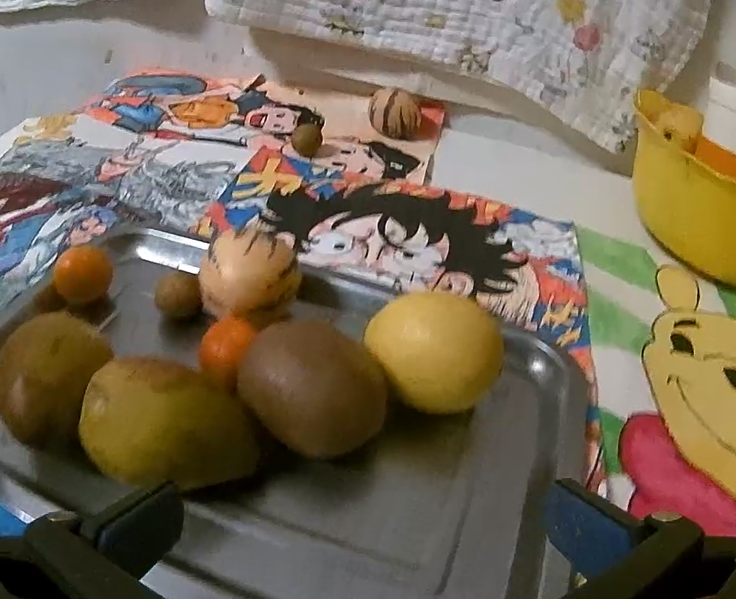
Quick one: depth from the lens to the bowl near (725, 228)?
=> Around 0.350 m
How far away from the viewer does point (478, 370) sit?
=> Around 0.236 m
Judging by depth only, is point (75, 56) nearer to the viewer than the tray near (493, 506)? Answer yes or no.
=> No
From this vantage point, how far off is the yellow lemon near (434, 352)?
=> Around 0.236 m
